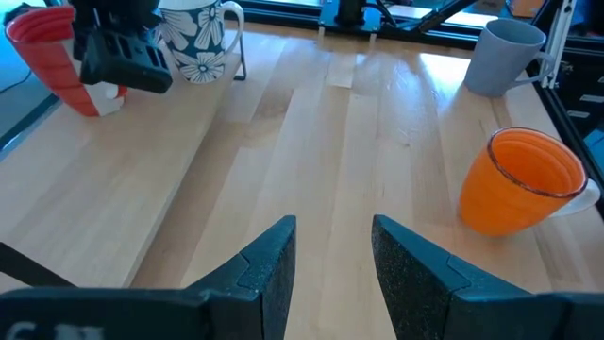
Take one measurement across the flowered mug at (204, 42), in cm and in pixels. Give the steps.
Real size ≈ 9.4 cm
Opposite edges: (165, 42), (237, 42)
Size in the image = 237 − 165 = 72 px
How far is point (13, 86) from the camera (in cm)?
177.1
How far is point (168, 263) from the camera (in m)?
0.314
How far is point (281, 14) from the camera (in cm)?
64.8
